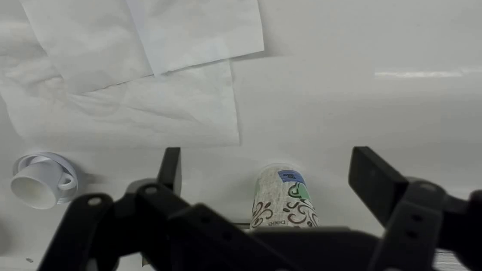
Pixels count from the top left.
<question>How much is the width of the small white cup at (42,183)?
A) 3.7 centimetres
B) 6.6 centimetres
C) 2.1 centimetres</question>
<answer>B</answer>
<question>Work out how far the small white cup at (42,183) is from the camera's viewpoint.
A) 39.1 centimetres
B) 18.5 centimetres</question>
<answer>A</answer>
